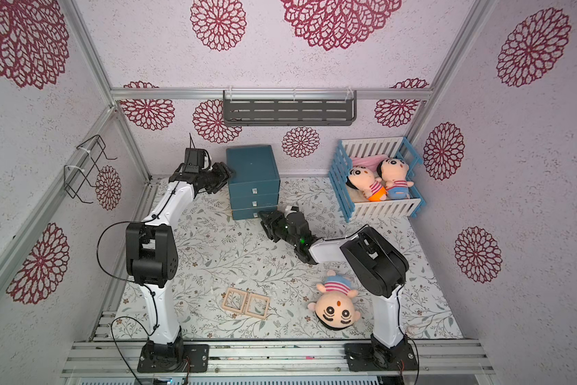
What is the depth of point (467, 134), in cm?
83.1
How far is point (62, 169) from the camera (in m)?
0.733
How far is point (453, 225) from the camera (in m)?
0.898
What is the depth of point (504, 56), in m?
0.704
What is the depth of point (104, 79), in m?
0.891
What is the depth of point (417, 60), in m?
0.886
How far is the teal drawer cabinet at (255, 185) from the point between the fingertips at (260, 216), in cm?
12.0
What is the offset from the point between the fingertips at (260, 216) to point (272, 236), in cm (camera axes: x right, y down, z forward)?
4.0, 6.6, -6.5
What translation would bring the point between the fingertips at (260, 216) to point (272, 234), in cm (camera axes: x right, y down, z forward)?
4.1, 5.9, -7.3
